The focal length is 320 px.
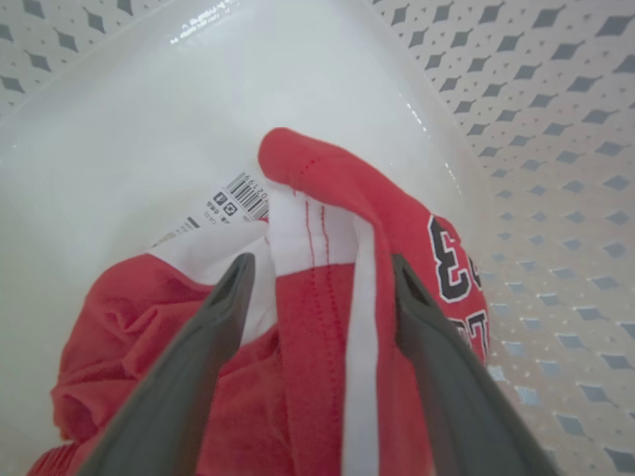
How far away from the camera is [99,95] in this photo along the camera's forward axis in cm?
14.7

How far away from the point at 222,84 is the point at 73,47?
0.063 metres

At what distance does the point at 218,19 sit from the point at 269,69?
0.103 feet

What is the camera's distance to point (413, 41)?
141mm

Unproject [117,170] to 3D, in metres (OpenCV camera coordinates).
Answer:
(-0.098, -0.033, 0.156)

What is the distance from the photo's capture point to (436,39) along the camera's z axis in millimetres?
133

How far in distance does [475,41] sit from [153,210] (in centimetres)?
16.1

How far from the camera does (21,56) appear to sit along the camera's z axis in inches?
4.77

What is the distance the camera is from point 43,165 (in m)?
0.147

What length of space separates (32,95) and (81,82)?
0.066 ft

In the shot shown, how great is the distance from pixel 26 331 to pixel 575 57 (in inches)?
9.91

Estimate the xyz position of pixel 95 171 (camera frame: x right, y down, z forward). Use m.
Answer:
(-0.107, -0.032, 0.154)

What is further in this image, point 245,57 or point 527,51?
point 245,57

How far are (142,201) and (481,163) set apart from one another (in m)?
0.166

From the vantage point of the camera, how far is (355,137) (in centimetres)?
17.6

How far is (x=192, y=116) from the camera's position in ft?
0.531

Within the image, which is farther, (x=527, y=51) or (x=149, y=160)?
(x=149, y=160)

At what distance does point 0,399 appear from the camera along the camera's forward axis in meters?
0.137

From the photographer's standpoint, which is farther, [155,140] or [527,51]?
[155,140]

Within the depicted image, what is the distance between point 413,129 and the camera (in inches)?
6.57

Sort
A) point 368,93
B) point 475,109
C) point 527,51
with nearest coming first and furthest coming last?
1. point 527,51
2. point 475,109
3. point 368,93

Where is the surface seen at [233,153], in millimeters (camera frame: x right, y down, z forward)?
(-43, -45, 169)

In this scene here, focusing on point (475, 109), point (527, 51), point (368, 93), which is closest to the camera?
point (527, 51)
